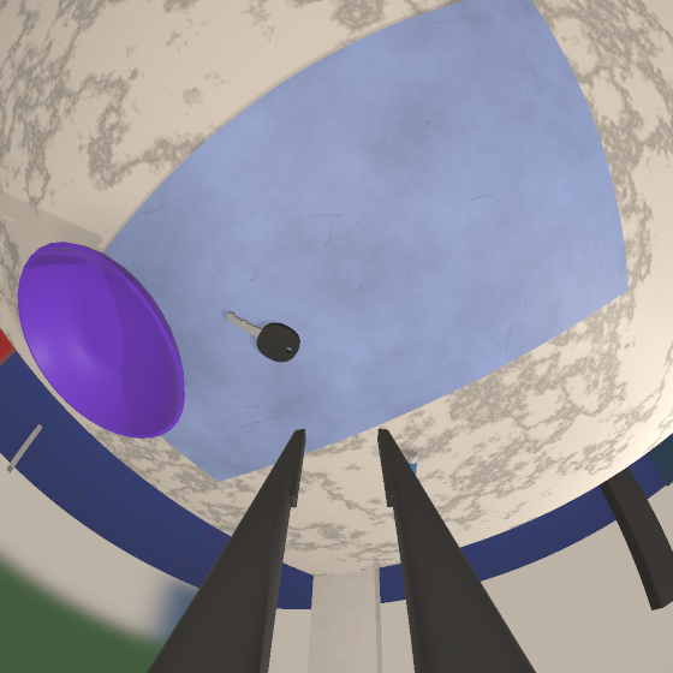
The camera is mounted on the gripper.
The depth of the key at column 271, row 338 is nineteen centimetres.
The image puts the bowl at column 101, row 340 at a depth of nineteen centimetres.
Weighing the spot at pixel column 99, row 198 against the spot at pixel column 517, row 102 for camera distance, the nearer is the spot at pixel column 517, row 102.
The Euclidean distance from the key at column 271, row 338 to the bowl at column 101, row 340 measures fourteen centimetres.
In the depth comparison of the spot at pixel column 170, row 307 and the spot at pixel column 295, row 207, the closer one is the spot at pixel column 295, row 207.
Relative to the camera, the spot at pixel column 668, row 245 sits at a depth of fourteen centimetres.
